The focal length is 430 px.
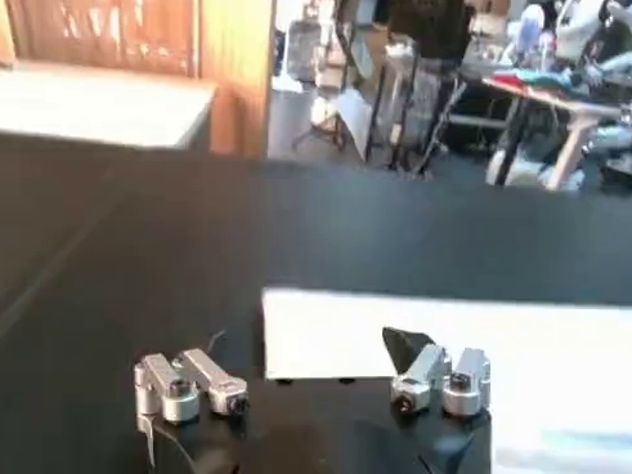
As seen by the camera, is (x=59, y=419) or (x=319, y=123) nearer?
(x=59, y=419)

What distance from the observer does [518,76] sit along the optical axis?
183.9cm

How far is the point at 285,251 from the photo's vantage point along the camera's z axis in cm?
40.2

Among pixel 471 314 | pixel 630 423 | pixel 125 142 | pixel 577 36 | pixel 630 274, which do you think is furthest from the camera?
pixel 577 36

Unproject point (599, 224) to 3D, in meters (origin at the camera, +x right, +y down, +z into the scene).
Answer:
(0.374, -0.016, 0.582)

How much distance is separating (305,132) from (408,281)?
11.762 ft

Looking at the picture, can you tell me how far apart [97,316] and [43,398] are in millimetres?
72

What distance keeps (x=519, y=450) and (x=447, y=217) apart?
1.069 ft

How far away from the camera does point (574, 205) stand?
2.088ft

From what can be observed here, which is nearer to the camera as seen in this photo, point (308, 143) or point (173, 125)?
point (173, 125)

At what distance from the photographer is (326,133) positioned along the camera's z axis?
3.821 metres

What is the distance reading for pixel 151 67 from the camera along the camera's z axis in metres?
1.227

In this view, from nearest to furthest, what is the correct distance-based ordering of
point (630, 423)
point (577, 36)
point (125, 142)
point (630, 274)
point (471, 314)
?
point (630, 423), point (471, 314), point (630, 274), point (125, 142), point (577, 36)

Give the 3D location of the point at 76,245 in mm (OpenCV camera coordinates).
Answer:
(-210, 7, 359)

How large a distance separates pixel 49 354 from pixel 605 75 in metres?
3.047

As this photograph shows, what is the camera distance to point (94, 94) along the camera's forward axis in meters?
0.855

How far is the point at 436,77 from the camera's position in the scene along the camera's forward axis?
226.8 cm

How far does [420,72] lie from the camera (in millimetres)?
2400

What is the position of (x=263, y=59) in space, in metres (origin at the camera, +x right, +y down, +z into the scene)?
(-0.122, -0.404, 0.969)

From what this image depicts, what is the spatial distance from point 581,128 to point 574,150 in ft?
0.300

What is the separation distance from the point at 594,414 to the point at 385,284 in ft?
0.555

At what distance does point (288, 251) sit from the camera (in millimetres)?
403
